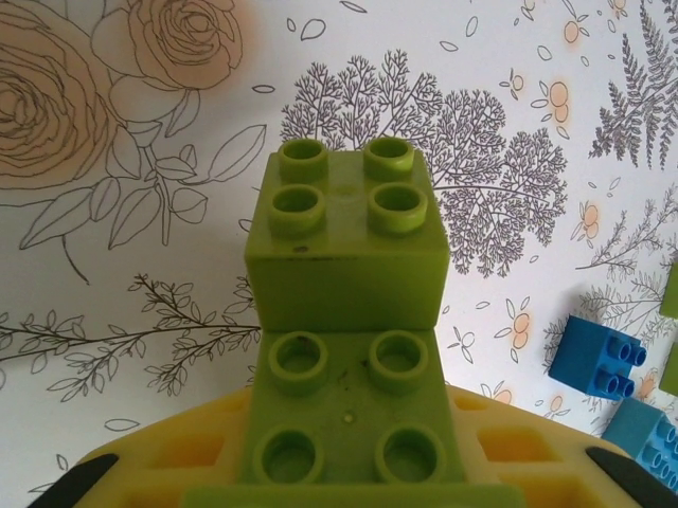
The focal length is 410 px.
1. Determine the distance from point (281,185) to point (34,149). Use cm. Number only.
5.7
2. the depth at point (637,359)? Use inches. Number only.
7.6
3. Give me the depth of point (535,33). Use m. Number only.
0.154
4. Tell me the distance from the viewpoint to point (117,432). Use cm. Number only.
10.9
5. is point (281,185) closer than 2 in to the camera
No
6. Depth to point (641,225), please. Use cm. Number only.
21.4
